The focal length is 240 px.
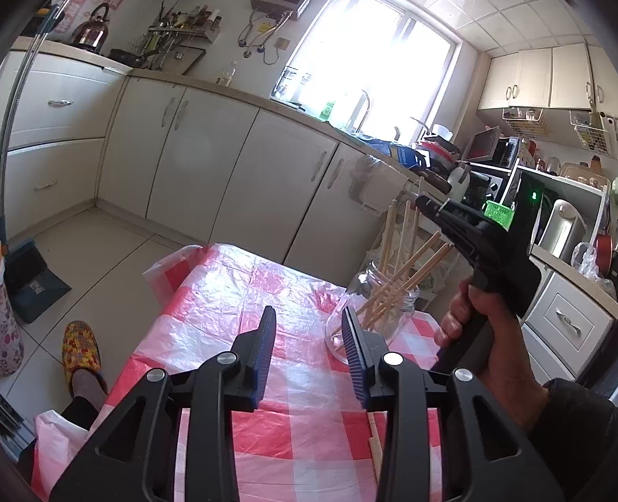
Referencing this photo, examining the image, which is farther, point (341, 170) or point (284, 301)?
point (341, 170)

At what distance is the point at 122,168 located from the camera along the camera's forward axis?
87.5cm

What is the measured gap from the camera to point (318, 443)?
6.05 inches

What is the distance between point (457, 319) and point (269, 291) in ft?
0.80

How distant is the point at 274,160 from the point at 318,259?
500 millimetres

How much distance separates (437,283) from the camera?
0.97 meters

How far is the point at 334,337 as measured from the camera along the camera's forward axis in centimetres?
29.3

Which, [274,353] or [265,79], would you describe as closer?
[274,353]

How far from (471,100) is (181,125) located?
1.96 metres

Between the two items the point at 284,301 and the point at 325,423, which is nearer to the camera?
the point at 325,423

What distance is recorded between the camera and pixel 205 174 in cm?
95.4

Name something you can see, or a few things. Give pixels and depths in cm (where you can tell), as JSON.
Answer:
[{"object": "red-and-white checked tablecloth", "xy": [238, 311], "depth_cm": 26.6}, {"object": "glass jar", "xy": [372, 315]}, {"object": "kitchen window", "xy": [372, 64]}]

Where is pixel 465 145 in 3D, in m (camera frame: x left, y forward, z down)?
(-1.179, 1.413, -0.797)

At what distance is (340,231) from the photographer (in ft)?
3.57

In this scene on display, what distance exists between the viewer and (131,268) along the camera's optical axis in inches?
30.39

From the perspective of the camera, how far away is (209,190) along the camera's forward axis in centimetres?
98.5

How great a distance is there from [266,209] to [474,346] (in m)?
0.98

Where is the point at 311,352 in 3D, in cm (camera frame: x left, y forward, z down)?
(-0.3, 26.1, 11.7)
